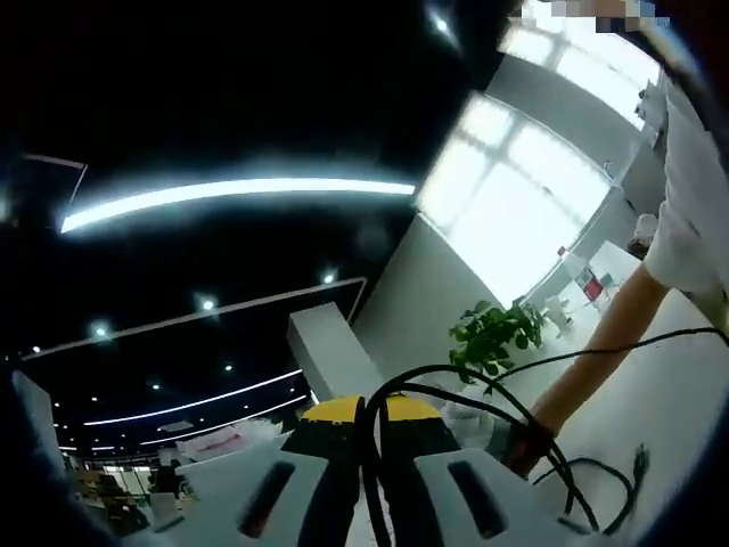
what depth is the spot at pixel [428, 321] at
131 in

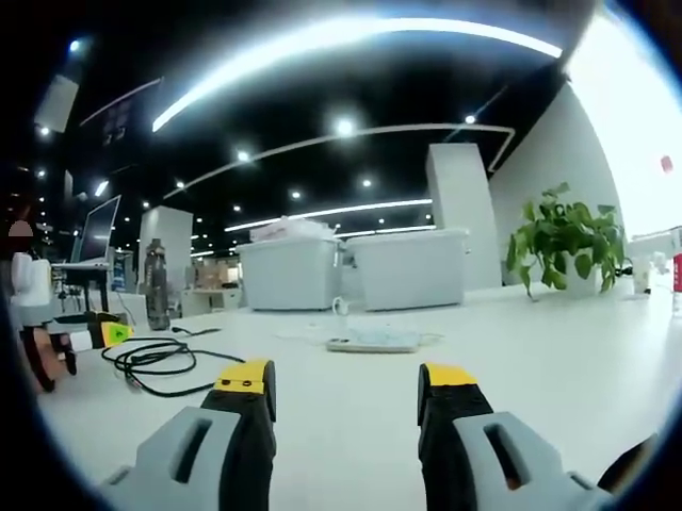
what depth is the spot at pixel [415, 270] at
27 in

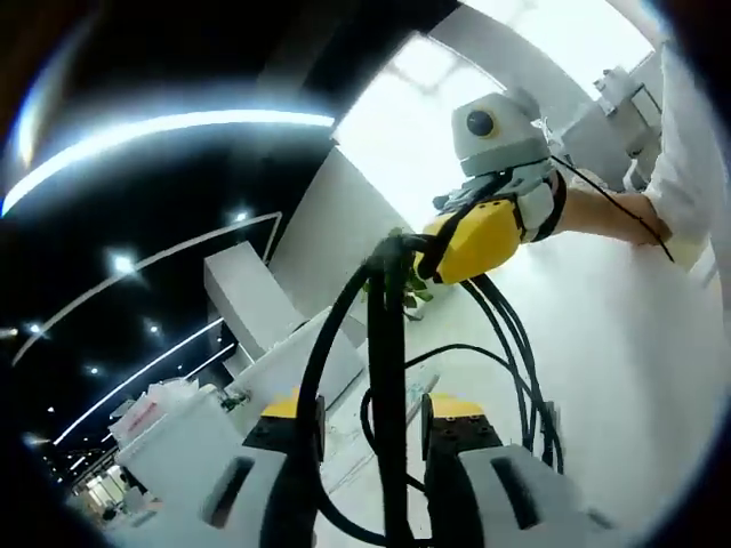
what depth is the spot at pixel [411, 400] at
14 in

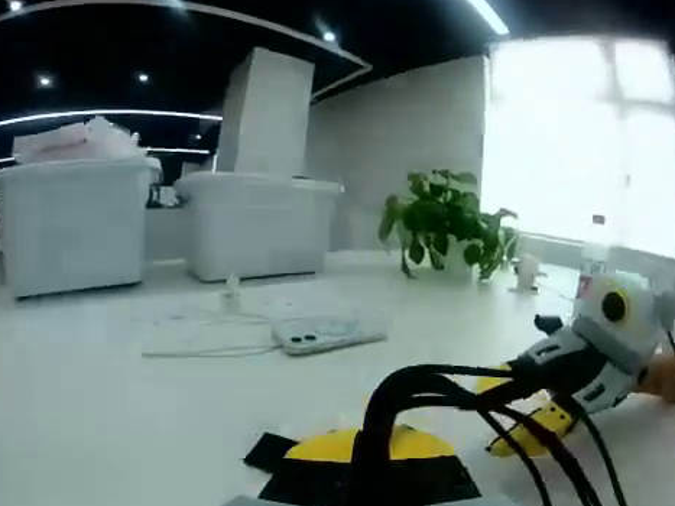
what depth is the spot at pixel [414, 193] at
34 in

